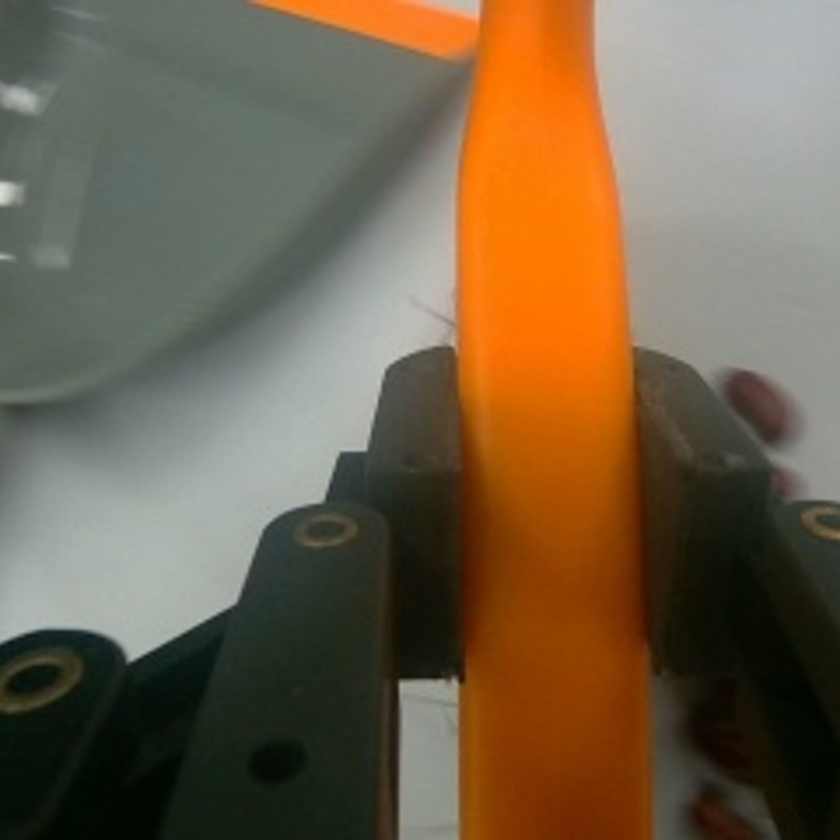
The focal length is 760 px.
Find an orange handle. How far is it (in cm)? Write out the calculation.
Position in the image: (554, 694)
Opposite edges: (463, 420), (631, 419)
Span in pixels = sqrt((631 - 463)**2 + (420 - 419)**2) = 168 px
True span ~ 1.8 cm
Depth = focal length * true span / span in pixels = 760 * 1.8 / 168 = 8.1 cm
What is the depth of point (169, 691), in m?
0.07
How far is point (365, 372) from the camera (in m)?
0.19
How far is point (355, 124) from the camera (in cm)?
20.5
